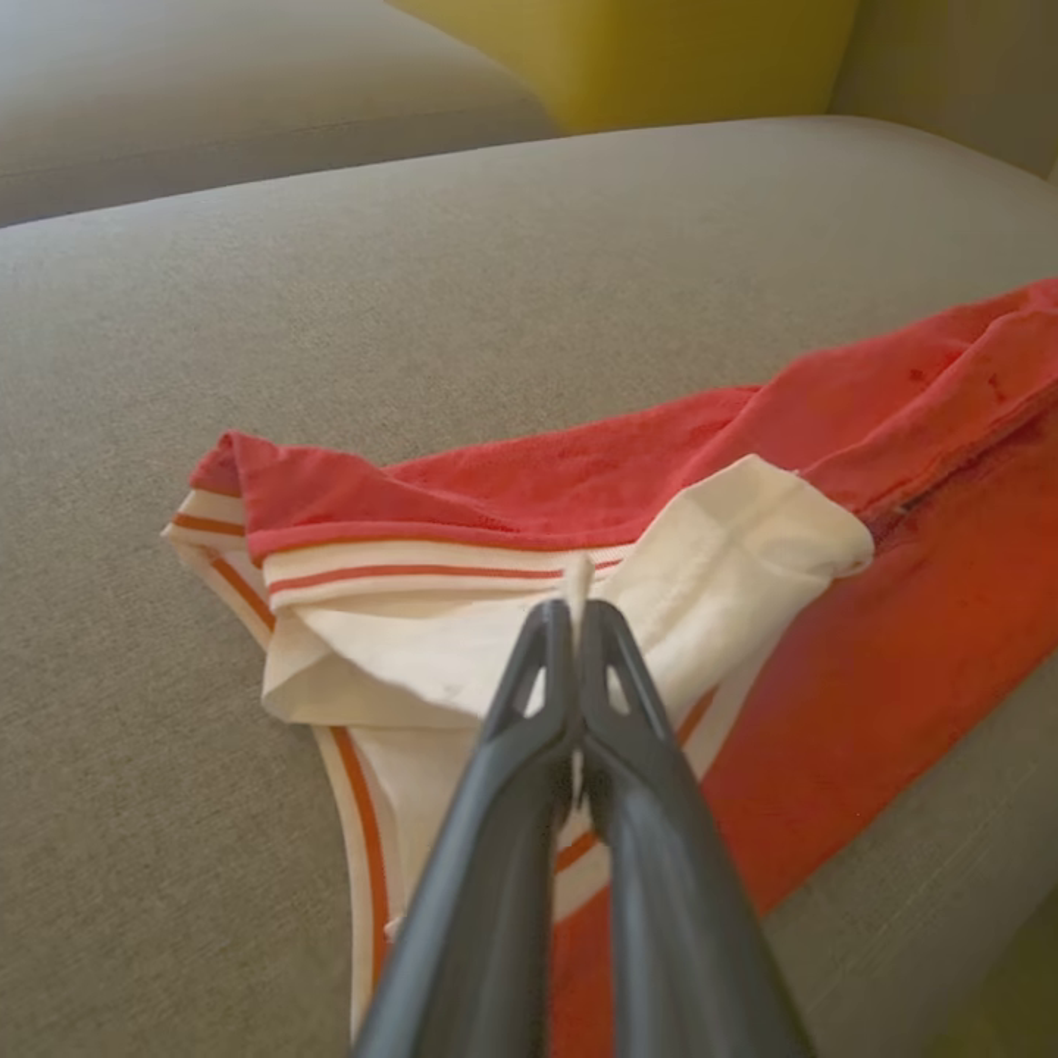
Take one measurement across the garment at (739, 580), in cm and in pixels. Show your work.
Physical span ≈ 16.4 cm
Opposite edges: (691, 396), (814, 867)
Span in the image = √((814 - 691)² + (867 - 396)²) = 487 px
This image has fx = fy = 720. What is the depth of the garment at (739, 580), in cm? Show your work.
Distance from the camera = focal length × physical span / span in the image = 720 × 16.4 / 487 = 24.2 cm
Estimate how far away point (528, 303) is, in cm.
31.6
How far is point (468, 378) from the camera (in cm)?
27.6
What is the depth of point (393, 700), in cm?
17.4
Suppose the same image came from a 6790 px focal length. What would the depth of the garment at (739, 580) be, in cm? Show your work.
Distance from the camera = focal length × physical span / span in the image = 6790 × 16.4 / 487 = 228.7 cm
